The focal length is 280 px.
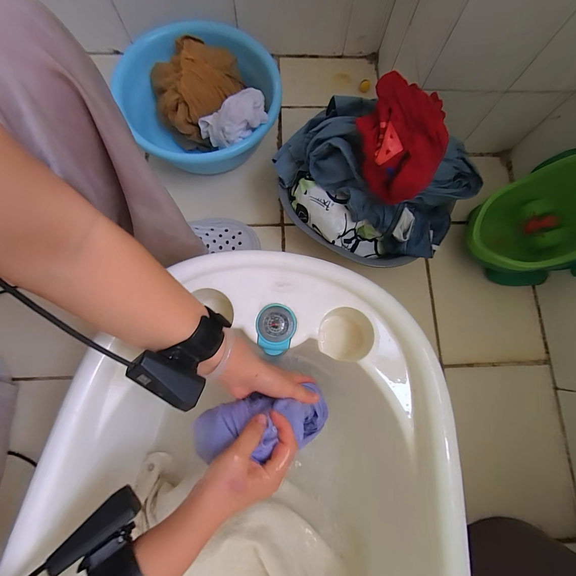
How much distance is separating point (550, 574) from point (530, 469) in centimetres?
14.9

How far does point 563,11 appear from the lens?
399mm

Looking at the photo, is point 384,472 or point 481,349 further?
point 481,349

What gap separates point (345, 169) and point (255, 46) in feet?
1.188

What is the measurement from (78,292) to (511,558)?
706 mm

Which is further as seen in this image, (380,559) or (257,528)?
(380,559)

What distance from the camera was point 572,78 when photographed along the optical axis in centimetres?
49.5

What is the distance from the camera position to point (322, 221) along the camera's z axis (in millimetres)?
473

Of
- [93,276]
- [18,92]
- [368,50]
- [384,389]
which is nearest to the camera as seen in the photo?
[18,92]

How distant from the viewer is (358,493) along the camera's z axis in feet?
1.434

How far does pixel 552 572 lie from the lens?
41.8 cm

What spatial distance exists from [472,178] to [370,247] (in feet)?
0.637

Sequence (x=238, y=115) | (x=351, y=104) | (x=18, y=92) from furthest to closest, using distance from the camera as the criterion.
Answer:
(x=238, y=115) → (x=351, y=104) → (x=18, y=92)

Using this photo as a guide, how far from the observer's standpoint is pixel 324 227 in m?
0.474

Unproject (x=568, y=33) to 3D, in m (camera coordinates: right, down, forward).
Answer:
(0.421, -0.383, 0.427)

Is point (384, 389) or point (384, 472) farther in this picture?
point (384, 472)

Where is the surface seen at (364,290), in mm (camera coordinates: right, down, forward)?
(96, 4, 358)

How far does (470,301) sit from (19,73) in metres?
0.712

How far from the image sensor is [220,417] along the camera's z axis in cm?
34.7

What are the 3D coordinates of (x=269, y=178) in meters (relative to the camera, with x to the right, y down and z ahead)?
(-0.041, -0.239, 0.618)

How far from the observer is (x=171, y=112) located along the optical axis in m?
0.545

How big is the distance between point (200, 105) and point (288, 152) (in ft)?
0.685

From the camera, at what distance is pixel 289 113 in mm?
690
